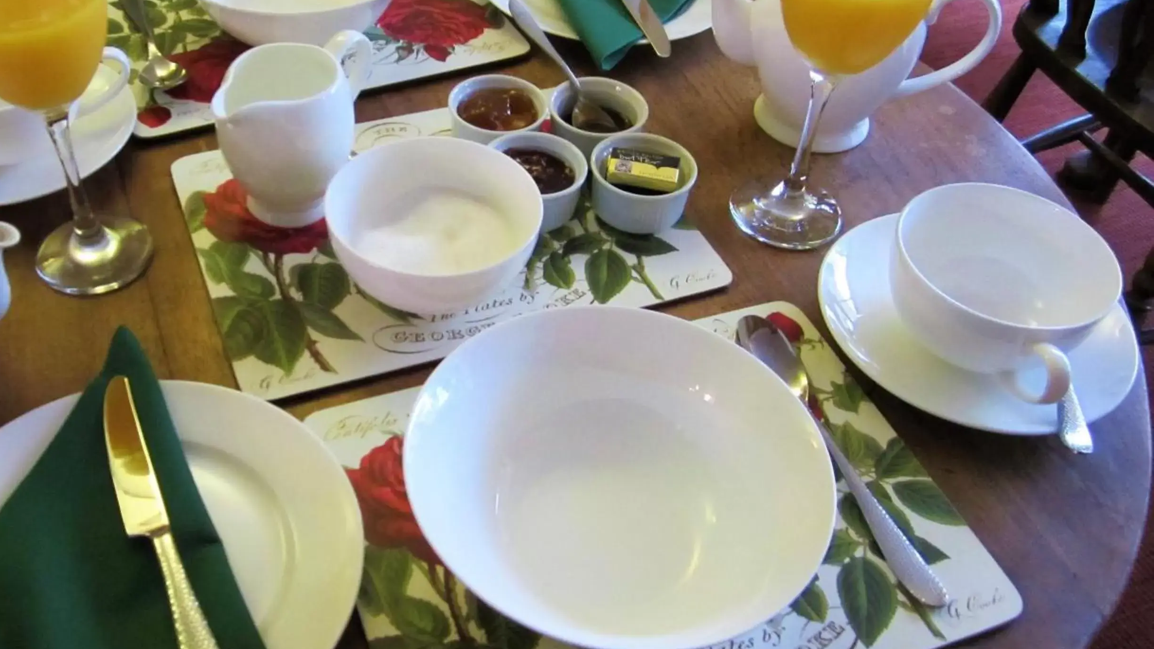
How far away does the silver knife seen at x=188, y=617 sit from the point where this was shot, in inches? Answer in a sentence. Looking through the camera, the silver knife seen at x=188, y=617 is about 24.2 in away.
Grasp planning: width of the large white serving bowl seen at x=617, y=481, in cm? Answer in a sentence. The real-world width of the large white serving bowl seen at x=617, y=481 is close to 21.1 cm.
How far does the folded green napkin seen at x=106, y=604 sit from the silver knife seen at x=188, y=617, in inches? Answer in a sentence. Between the silver knife seen at x=188, y=617 and the folded green napkin seen at x=106, y=604, the distance is 1.6 in.
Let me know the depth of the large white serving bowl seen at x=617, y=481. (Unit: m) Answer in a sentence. Looking through the camera, the large white serving bowl seen at x=617, y=481 is about 0.689 m away.
